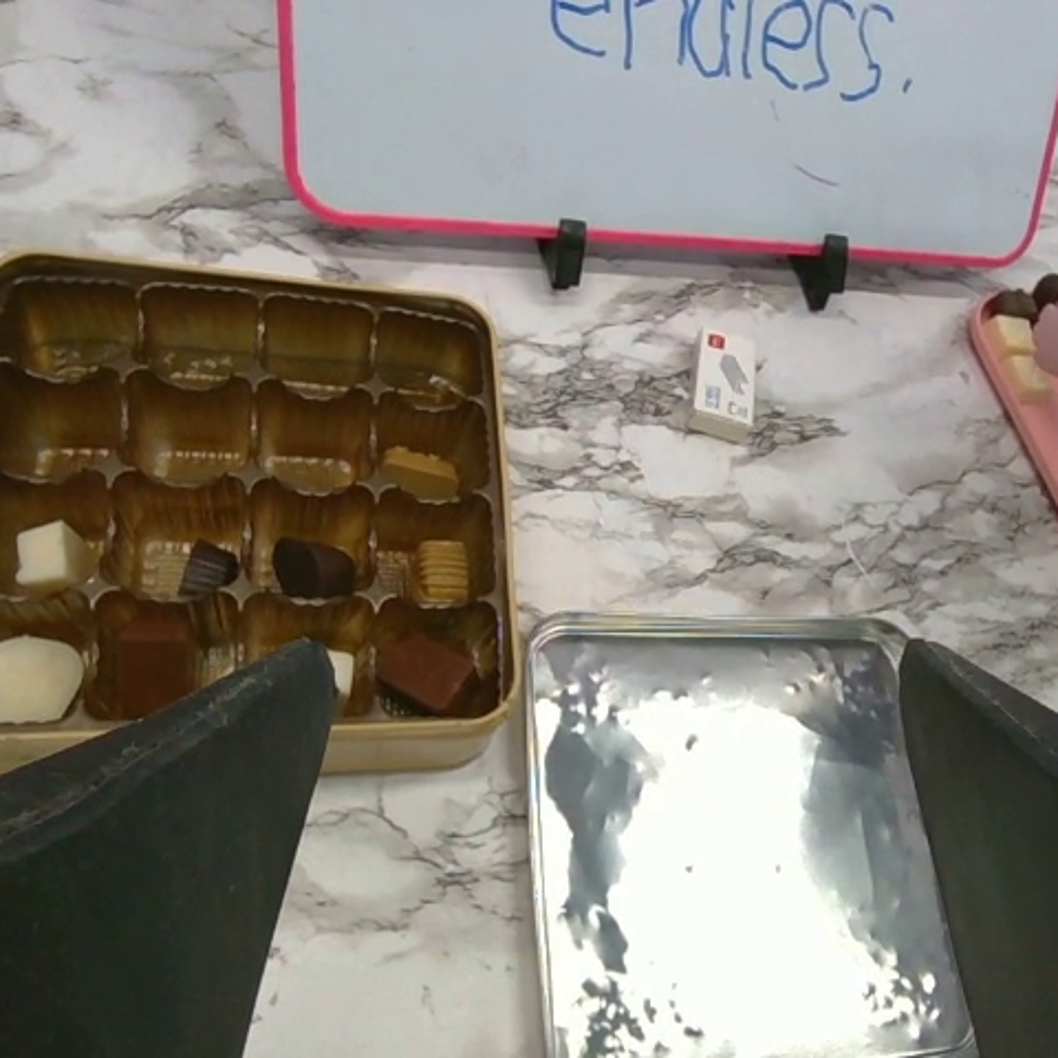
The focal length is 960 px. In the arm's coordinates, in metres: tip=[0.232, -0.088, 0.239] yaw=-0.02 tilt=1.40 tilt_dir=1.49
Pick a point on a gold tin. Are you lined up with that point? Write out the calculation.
Gold tin: pixel (186, 397)
Where the gripper would land if lowered straight down: (433, 900)
Error right in the image: about -0.112 m
Error up in the image: about 0.164 m
Image right, in the arm's axes = (cos(yaw), sin(yaw)) = (cos(-0.02), sin(-0.02)) = (1.000, -0.020)
Image up, in the arm's axes = (-sin(yaw), cos(yaw)) = (0.020, 1.000)
Move = error right * image right + error up * image up = -0.112 * (1.000, -0.020) + 0.164 * (0.020, 1.000) = (-0.109, 0.166) m
Target = tip + move = (0.232, -0.088) + (-0.109, 0.166) = (0.123, 0.078) m
Distance to move = sqrt((-0.109)^2 + 0.166^2) = 0.199 m
Lined up (within 0.02 m)? 0.199 >= 0.02, so no
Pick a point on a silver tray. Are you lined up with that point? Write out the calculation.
Silver tray: pixel (743, 935)
Where the gripper would land if lowered straight down: (433, 900)
Error right in the image: about 0.118 m
Error up in the image: about -0.008 m
Image right, in the arm's axes = (cos(yaw), sin(yaw)) = (cos(-0.02), sin(-0.02)) = (1.000, -0.020)
Image up, in the arm's axes = (-sin(yaw), cos(yaw)) = (0.020, 1.000)
Move = error right * image right + error up * image up = 0.118 * (1.000, -0.020) + (-0.008) * (0.020, 1.000) = (0.118, -0.010) m
Target = tip + move = (0.232, -0.088) + (0.118, -0.010) = (0.350, -0.098) m
Distance to move = sqrt(0.118^2 + (-0.010)^2) = 0.118 m
Lined up (within 0.02 m)? 0.118 >= 0.02, so no
